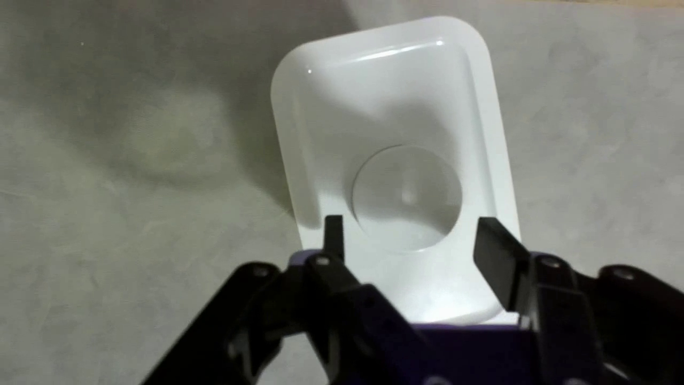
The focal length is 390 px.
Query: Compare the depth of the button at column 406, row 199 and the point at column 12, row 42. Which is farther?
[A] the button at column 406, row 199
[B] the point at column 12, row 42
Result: [B]
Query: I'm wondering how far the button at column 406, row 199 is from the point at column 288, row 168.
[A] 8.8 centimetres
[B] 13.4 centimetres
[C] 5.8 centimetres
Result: [C]
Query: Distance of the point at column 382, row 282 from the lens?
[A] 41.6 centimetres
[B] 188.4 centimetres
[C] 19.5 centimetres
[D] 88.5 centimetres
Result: [C]
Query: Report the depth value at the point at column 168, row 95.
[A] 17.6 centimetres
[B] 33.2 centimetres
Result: [B]
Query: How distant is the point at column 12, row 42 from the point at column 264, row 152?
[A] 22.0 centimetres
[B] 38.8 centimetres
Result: [A]
